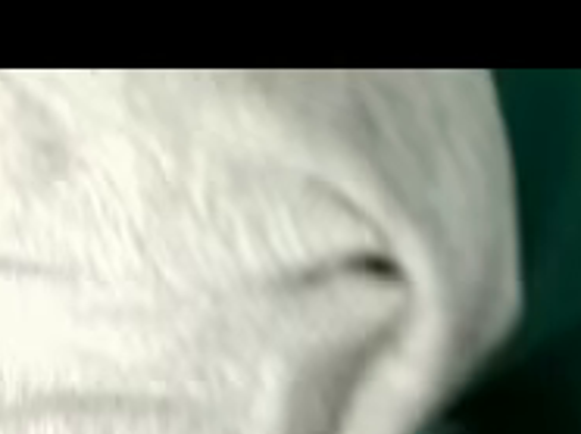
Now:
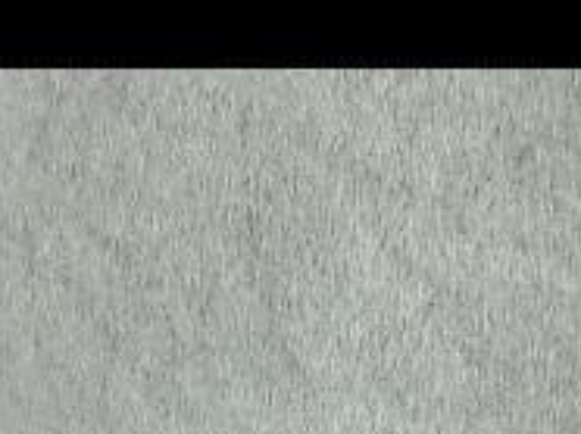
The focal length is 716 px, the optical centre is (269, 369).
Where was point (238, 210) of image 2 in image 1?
out of view
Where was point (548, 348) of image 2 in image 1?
out of view
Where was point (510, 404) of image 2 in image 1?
out of view
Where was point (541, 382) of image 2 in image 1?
out of view
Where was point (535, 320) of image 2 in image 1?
out of view
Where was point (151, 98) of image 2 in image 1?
out of view
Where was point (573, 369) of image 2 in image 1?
out of view
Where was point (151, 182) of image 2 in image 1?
out of view
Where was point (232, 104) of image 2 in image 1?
out of view
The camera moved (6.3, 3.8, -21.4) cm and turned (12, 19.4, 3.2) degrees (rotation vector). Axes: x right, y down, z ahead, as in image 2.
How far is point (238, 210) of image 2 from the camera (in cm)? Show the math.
Same point in image 1: out of view, so can't triangulate
Depth by eye: about 32.8 cm
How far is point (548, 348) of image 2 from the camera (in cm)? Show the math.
Same point in image 1: out of view, so can't triangulate
Depth by eye: about 28.1 cm
